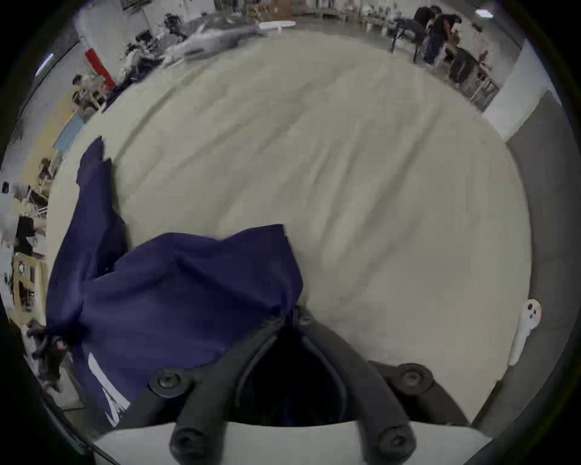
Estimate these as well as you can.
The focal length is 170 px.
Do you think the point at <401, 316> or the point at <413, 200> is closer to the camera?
the point at <401, 316>
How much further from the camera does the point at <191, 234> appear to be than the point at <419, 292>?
roughly 28 mm
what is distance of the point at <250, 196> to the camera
roughly 155 mm
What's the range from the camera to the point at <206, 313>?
roughly 125 mm
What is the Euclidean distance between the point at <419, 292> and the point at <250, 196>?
roughly 180 mm
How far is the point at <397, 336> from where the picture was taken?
roughly 113 mm
